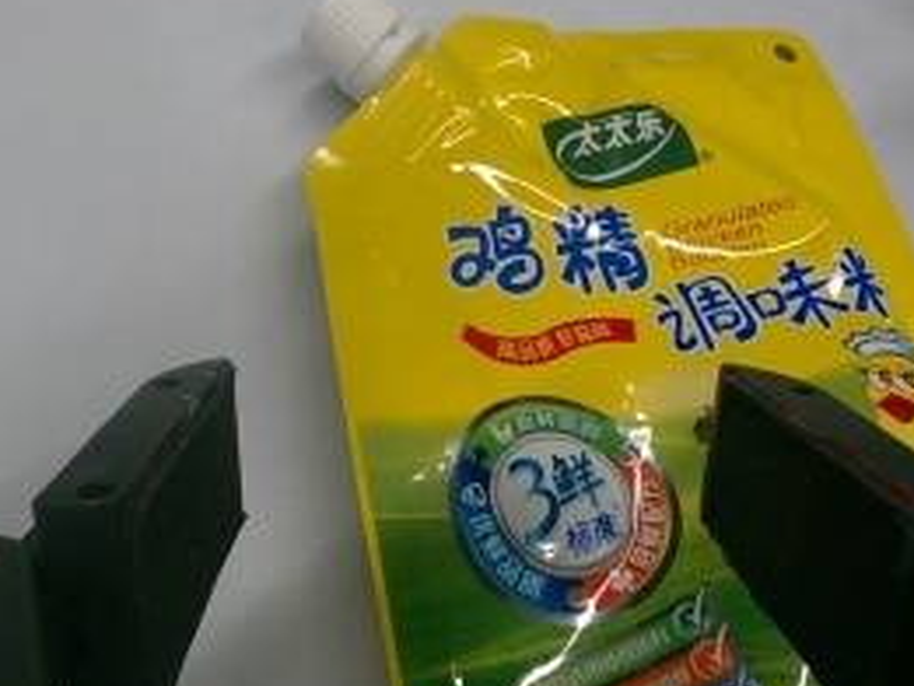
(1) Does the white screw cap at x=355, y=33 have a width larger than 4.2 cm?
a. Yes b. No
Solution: b.
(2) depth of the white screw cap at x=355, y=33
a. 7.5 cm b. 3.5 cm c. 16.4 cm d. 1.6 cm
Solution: c.
